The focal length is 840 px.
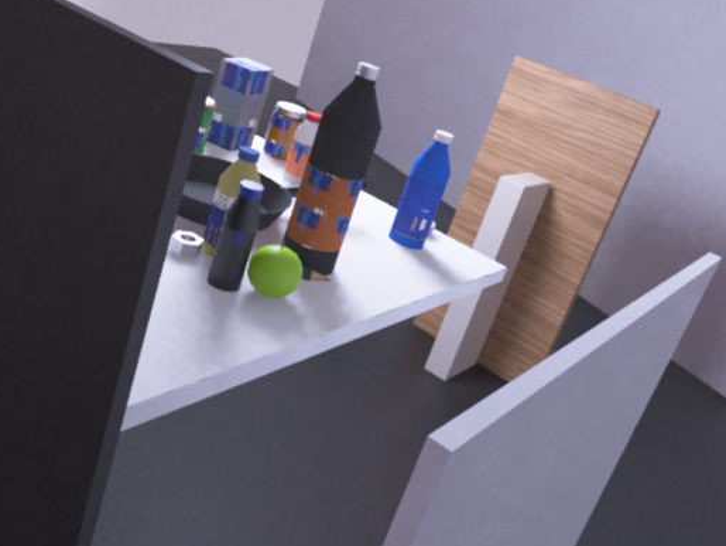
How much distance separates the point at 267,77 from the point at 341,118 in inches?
22.54

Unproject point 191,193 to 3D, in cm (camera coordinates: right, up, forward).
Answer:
(-28.4, 13.2, 137.2)

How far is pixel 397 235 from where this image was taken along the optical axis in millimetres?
1480

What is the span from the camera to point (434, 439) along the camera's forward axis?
0.585m

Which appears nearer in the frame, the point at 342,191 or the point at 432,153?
the point at 342,191

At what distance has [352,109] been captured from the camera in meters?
1.151

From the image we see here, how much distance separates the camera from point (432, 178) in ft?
4.697

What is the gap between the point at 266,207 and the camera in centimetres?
141.6

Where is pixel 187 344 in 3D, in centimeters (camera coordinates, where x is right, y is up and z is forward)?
(-19.9, -8.0, 94.7)

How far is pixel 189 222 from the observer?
1.268 metres

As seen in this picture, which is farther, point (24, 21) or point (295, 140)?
point (295, 140)

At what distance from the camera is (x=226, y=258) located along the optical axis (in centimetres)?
107.9

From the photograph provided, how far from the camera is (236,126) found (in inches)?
64.66

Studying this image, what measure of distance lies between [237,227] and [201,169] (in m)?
0.410

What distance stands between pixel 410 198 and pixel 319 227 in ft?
0.963

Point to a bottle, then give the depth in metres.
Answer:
(236, 239), 1.069 metres

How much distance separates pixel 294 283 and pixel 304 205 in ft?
0.497
